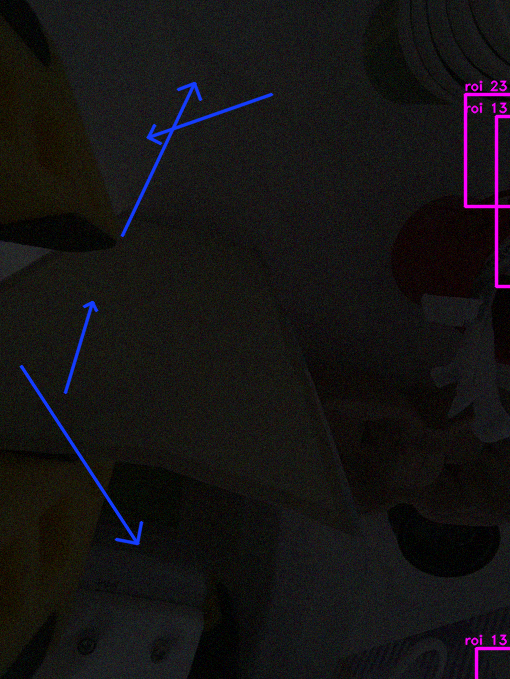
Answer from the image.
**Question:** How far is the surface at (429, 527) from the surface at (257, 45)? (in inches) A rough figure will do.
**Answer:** 17 inches

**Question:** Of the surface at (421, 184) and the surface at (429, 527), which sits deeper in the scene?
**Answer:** The surface at (429, 527)

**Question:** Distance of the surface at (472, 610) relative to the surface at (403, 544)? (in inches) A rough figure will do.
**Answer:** 9 inches

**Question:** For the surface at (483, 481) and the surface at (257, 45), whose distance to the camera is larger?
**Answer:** The surface at (483, 481)

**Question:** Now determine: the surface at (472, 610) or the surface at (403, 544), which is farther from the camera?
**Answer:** The surface at (472, 610)

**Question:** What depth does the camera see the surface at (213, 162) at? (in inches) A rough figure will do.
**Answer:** 12 inches

